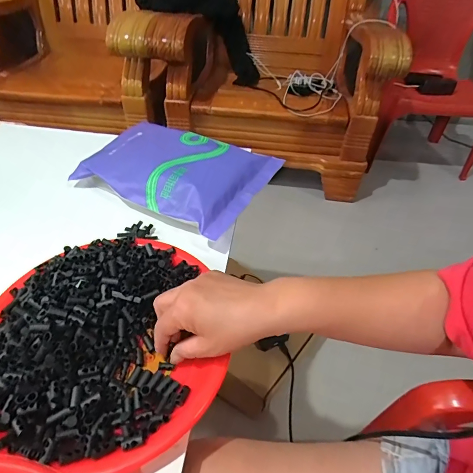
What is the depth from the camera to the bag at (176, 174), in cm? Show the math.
Opposite edges: (68, 179), (283, 159)
True span parallel to the image plane ≈ 34.8 cm
Span in pixels = √((283 − 68)² + (179 − 159)²) = 216 px
Focal length ≈ 350 px
Distance = focal length × true span ÷ span in pixels = 350 × 34.8 ÷ 216 = 56.4 cm
